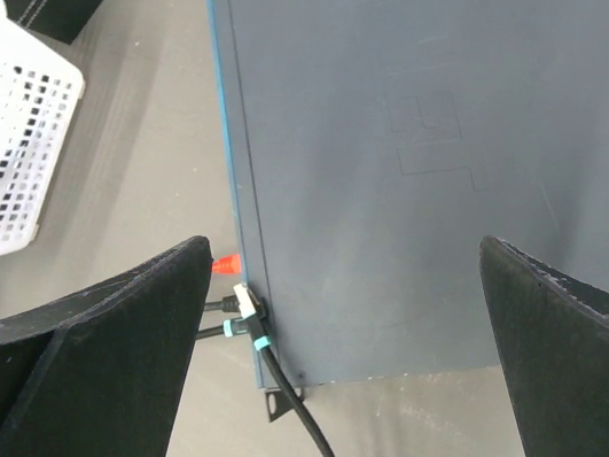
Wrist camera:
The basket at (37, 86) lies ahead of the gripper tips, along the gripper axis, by 9.8 inches.
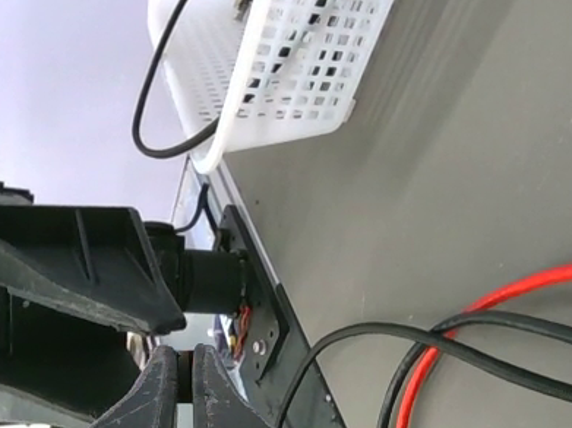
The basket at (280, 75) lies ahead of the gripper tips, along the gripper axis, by 9.5 inches.
